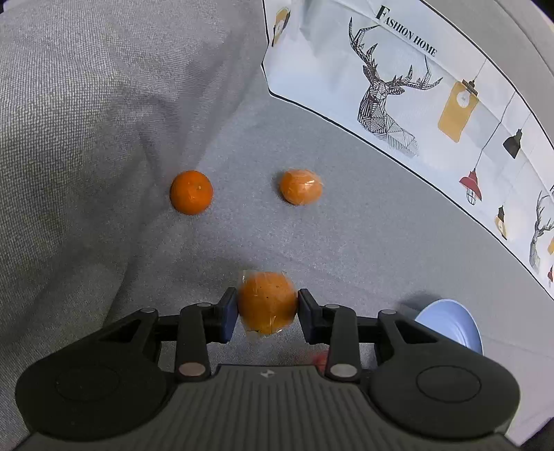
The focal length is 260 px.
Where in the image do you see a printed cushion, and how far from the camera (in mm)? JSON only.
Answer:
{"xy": [398, 86], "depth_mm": 345}

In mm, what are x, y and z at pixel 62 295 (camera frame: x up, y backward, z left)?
(-34, -101, 111)

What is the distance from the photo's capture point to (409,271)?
10.77 inches

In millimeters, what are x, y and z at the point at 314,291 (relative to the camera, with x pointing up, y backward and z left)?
(-55, -228, -40)

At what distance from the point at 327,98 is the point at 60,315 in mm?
395

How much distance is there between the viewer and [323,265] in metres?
0.241

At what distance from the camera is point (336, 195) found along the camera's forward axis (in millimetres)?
279

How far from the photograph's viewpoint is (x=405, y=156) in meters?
0.352

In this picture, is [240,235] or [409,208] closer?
[240,235]

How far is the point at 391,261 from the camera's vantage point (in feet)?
0.885

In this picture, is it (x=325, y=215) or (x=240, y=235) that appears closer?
(x=240, y=235)

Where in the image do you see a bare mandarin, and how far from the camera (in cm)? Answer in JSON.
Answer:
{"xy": [191, 191], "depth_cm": 20.2}

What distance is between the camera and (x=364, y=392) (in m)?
0.052

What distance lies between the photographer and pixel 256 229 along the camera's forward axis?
0.772ft

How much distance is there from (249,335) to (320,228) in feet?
0.412

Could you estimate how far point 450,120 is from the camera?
1.155 ft

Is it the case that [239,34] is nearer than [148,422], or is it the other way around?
[148,422]

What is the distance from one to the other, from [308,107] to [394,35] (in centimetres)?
22.0

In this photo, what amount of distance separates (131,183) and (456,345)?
0.180 metres
